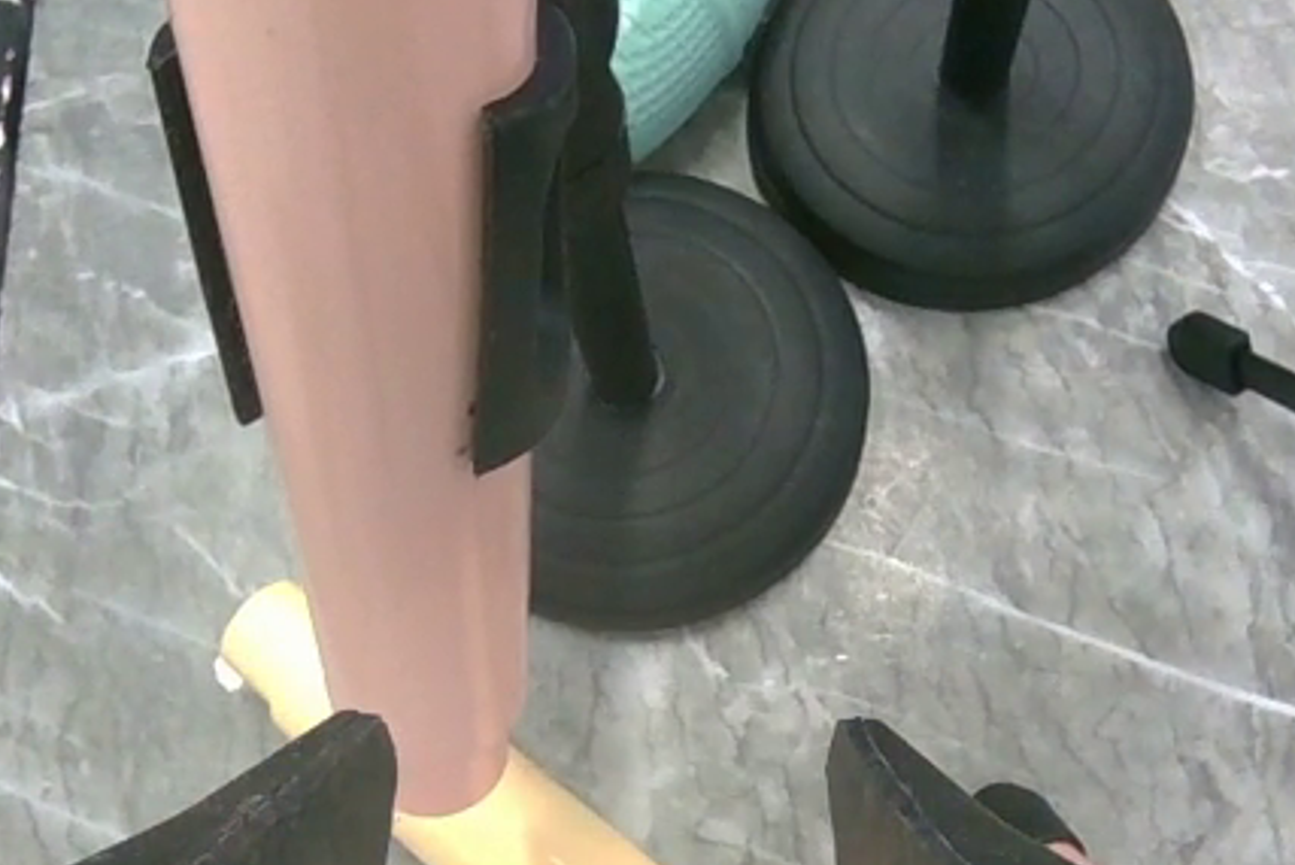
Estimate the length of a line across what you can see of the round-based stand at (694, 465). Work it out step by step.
Physical size ≈ 10.8 cm
Edge pixels: (635, 630), (783, 221)
Size in pixels = sqrt((783 - 635)^2 + (630 - 221)^2) = 435 px
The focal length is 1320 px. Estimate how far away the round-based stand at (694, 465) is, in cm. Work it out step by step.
Depth = focal length * physical size / size in pixels = 1320 * 10.8 / 435 = 32.8 cm
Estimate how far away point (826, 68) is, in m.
0.328
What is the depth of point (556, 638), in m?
0.318
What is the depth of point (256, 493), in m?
0.335
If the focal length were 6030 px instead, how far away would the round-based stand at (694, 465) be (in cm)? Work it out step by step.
Depth = focal length * physical size / size in pixels = 6030 * 10.8 / 435 = 149.7 cm
